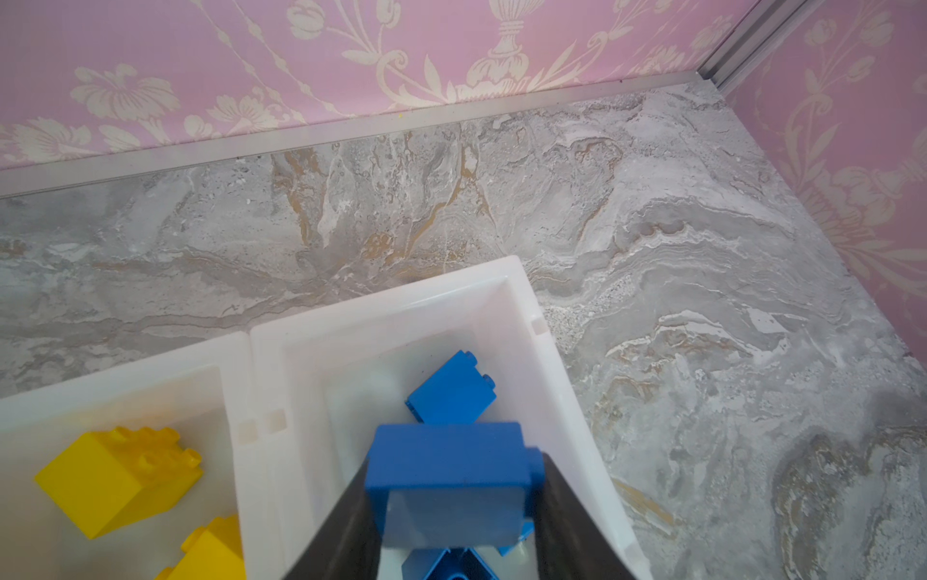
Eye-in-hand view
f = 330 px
To grasp the blue lego seen at (x=455, y=480), the gripper must open about 4.3 cm.
